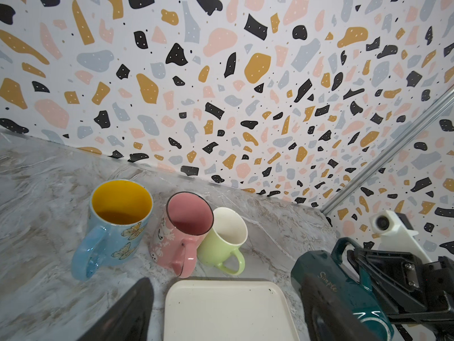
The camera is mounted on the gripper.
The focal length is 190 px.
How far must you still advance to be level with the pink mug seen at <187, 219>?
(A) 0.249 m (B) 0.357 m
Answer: (A)
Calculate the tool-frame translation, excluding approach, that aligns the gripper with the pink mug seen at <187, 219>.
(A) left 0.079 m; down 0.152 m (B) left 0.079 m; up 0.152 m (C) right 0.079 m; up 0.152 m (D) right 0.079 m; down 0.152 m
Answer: (A)
